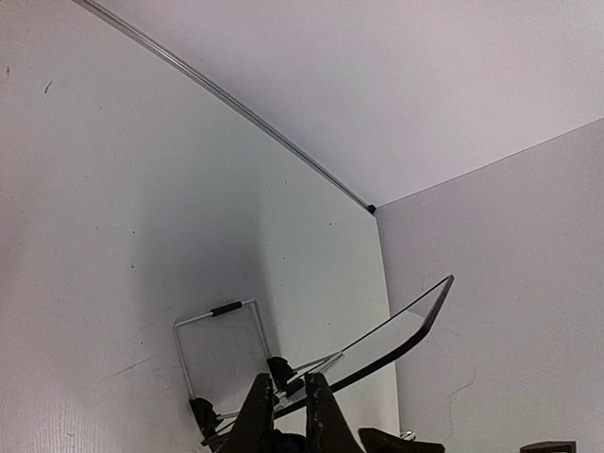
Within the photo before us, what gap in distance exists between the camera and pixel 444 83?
63.1 cm

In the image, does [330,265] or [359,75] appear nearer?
[359,75]

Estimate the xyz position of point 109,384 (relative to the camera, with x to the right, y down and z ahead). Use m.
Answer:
(-0.196, 0.174, 0.272)

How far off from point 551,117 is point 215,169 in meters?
0.917

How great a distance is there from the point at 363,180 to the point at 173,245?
0.699m

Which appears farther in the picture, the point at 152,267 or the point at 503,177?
the point at 503,177

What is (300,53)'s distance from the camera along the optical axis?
57.5 cm

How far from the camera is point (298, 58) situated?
0.586 meters

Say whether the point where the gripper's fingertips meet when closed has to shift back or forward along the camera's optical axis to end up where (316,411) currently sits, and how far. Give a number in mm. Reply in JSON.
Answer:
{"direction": "back", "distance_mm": 23}

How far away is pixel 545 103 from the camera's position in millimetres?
647

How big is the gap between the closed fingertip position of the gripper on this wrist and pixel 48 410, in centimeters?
29.4

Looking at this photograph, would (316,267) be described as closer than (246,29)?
No

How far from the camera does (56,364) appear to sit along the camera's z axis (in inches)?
9.26

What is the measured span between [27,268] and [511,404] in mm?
1018

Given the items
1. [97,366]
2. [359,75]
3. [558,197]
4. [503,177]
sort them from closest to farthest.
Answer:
[97,366] → [359,75] → [558,197] → [503,177]

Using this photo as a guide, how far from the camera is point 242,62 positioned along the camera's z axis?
23.14 inches

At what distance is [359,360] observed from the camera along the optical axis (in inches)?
9.17

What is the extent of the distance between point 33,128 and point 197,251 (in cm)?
27.7

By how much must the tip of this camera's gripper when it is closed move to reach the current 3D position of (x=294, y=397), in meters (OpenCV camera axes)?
(0.001, 0.107, 0.166)

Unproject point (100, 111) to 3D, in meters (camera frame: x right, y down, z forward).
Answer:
(-0.263, -0.148, 0.367)

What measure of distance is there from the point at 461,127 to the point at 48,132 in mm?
885

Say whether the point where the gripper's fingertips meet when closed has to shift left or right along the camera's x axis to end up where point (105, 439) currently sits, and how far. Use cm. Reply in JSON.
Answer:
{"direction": "left", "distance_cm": 19.6}

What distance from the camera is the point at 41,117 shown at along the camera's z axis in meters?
0.292

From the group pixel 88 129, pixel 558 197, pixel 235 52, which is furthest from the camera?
pixel 558 197

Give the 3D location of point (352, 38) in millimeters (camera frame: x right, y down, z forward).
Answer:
(113, -350, 543)

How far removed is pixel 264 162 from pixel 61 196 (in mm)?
411

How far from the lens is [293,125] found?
756 millimetres
